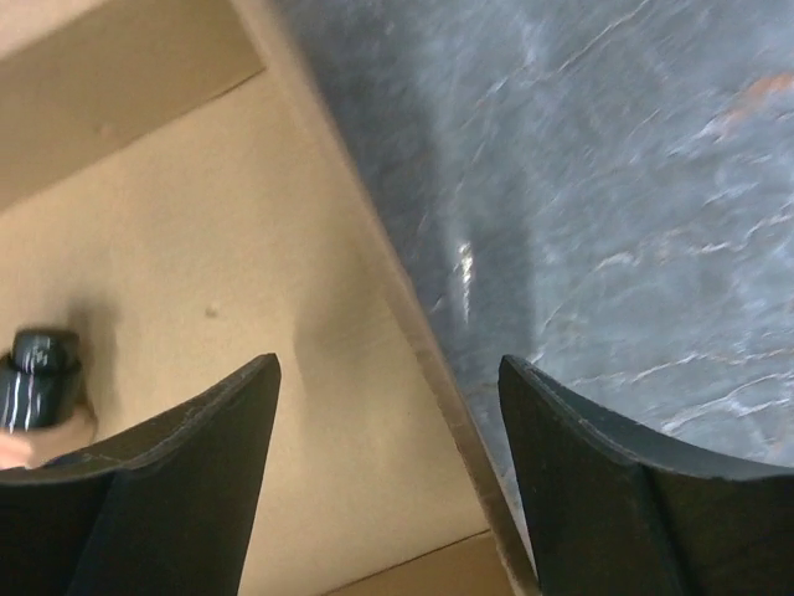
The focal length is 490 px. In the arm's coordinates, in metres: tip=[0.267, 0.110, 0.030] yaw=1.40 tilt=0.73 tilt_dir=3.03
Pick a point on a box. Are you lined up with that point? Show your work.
Box: pixel (189, 222)
Spot straight below the gripper: (391, 352)
Error right in the picture ≈ -0.067 m
Error up in the picture ≈ 0.044 m
Picture right, in the arm's axes = (cos(yaw), sin(yaw)) = (cos(1.40), sin(1.40)) = (0.170, 0.985)
Picture up, in the arm's axes = (-sin(yaw), cos(yaw)) = (-0.985, 0.170)
Move = error right * picture right + error up * picture up = -0.067 * (0.170, 0.985) + 0.044 * (-0.985, 0.170) = (-0.055, -0.059) m
Goal = tip + move = (0.267, 0.110) + (-0.055, -0.059) = (0.212, 0.051) m
Length of the move = sqrt((-0.055)^2 + (-0.059)^2) = 0.081 m
Lined up (within 0.02 m)? 0.081 >= 0.02, so no
